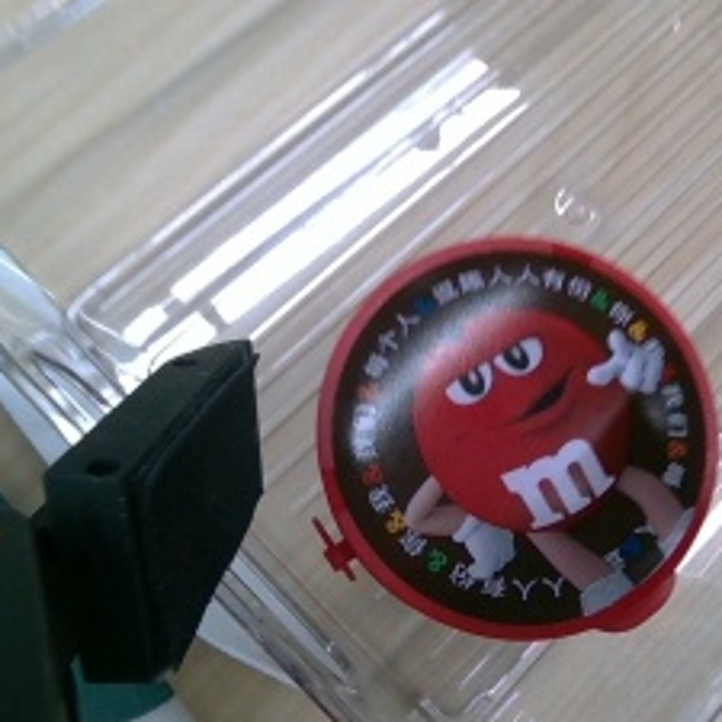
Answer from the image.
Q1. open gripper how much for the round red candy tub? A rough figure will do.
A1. approx. 5cm

